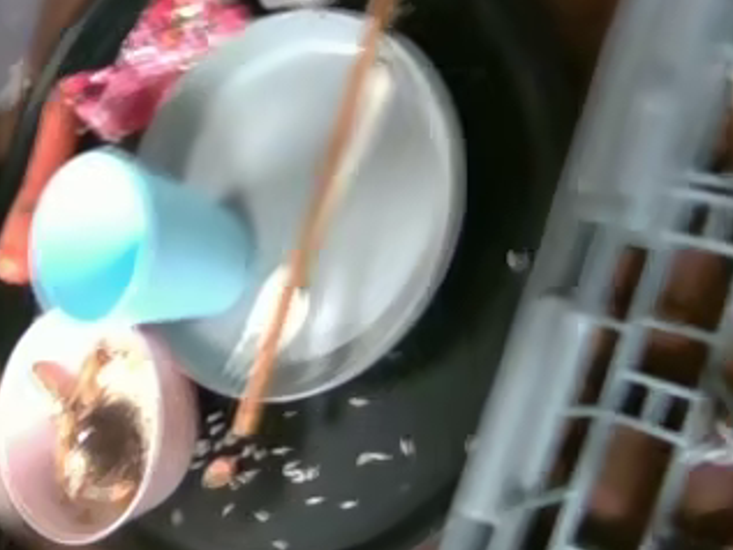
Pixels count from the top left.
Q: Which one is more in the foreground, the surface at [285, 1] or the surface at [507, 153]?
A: the surface at [507, 153]
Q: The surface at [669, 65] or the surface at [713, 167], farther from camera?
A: the surface at [713, 167]
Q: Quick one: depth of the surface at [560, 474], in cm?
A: approx. 28.4 centimeters
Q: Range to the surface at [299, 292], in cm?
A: approx. 35.9 centimeters
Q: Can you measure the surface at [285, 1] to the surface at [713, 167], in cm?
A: approx. 21.1 centimeters
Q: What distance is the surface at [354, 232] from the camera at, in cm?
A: approx. 35.3 centimeters
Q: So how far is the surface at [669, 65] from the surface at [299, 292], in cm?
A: approx. 18.7 centimeters
